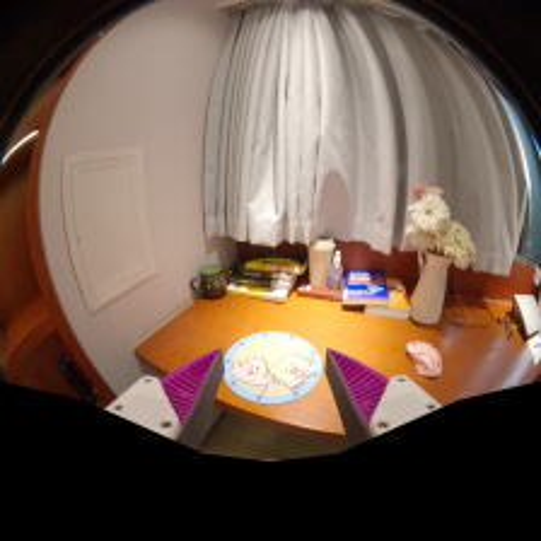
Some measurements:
**Seen from the camera, which is farther off, the point at (237, 332) or the point at (160, 404)? Return JSON.**
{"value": "point at (237, 332)"}

**distance camera the point at (283, 257)
I need it in meters. Return JSON.**
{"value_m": 0.813}

**Depth reading at the point at (121, 271), in meters? Return JSON.**
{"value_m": 0.415}

**Depth reading at the point at (107, 228), in meters? Return JSON.**
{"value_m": 0.359}

**Looking at this photo, what's the depth of the point at (344, 240), in meters? Return JSON.**
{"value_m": 0.686}

**0.5 m: is the point at (252, 264) farther than that from the camera? Return JSON.**
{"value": true}

**Find the distance between the point at (160, 404) and the point at (283, 257). I need it in meters. Return JSON.**
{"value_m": 0.756}

